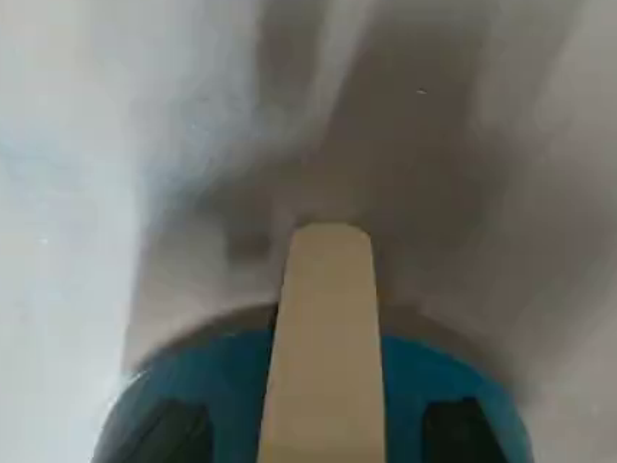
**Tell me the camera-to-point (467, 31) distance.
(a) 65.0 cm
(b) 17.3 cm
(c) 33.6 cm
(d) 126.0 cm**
(b) 17.3 cm

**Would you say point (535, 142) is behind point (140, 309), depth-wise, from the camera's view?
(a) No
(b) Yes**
(a) No

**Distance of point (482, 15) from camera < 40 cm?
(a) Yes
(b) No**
(a) Yes

